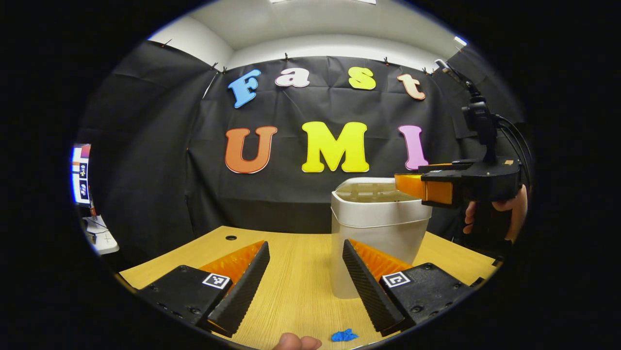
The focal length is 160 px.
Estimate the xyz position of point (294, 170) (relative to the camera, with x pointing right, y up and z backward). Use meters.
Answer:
(-0.071, 0.046, -0.778)

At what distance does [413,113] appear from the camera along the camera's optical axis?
731 millimetres

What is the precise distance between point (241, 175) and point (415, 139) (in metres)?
1.010

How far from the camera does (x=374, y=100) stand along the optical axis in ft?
2.610

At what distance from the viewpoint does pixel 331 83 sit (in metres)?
0.797

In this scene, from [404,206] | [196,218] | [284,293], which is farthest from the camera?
[196,218]

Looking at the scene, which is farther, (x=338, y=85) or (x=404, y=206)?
(x=338, y=85)

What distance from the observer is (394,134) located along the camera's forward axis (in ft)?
2.530

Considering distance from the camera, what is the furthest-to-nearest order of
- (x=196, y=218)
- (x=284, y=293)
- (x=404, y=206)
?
(x=196, y=218), (x=284, y=293), (x=404, y=206)

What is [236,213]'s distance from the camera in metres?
0.745

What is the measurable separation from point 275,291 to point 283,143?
74.5cm

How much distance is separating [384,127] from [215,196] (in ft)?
3.485

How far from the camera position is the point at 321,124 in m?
0.797

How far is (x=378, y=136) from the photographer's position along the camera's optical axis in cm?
78.4

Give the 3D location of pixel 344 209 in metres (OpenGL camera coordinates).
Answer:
(0.058, -0.057, -0.239)

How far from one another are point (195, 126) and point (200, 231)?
744 millimetres

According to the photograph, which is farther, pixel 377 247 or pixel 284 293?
pixel 284 293

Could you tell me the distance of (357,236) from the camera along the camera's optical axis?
226 mm

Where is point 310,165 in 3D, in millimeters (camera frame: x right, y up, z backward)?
(10, 78, -787)

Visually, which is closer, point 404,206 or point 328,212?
point 404,206

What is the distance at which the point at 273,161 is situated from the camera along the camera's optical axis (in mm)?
788

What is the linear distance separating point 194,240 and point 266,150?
623 mm

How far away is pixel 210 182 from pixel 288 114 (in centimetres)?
61.3
